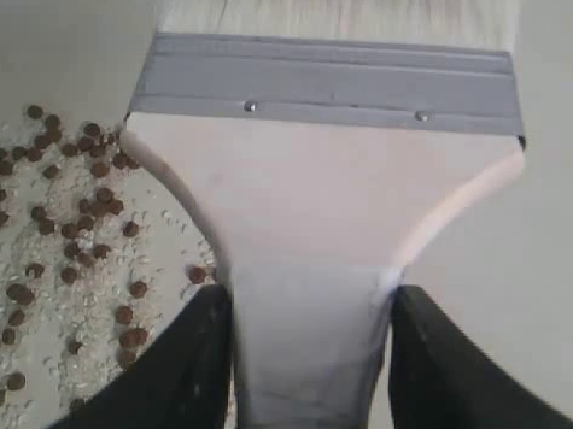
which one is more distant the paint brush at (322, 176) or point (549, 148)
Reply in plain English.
The more distant is point (549, 148).
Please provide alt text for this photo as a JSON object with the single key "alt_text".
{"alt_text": "A wide paint brush with a pale handle and a grey metal band, held between two dark gripper fingers, with small brown and white pieces scattered to the left."}
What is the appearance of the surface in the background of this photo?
The surface is plain, smooth and pale.
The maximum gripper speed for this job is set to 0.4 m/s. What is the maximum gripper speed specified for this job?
0.4 m/s
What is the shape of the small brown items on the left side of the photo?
The small brown items are rounded.
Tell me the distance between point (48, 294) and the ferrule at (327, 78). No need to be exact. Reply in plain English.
Approximately 23 cm.
